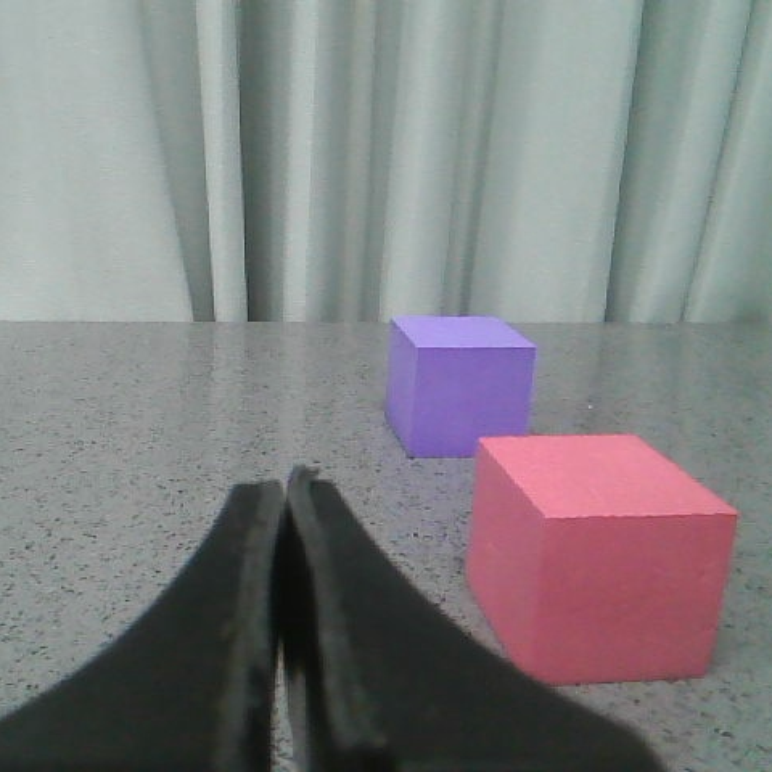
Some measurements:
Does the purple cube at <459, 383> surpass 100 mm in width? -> No.
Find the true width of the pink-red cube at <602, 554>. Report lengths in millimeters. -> 87 mm
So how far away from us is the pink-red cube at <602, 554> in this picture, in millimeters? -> About 235 mm.
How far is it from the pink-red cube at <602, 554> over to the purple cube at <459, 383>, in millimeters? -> I get 168 mm.
